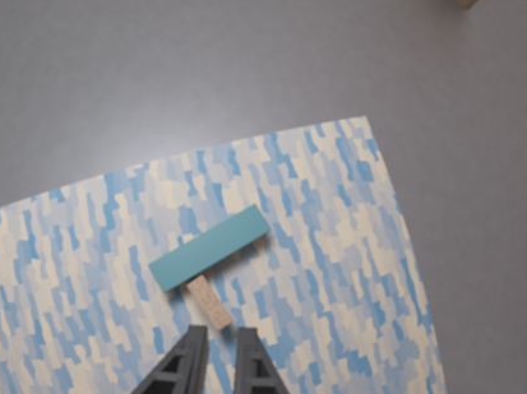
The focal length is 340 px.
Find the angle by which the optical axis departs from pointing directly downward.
18 deg.
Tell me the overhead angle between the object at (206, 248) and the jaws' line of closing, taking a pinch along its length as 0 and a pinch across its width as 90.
33 deg.
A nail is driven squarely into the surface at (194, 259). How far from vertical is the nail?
0 deg.
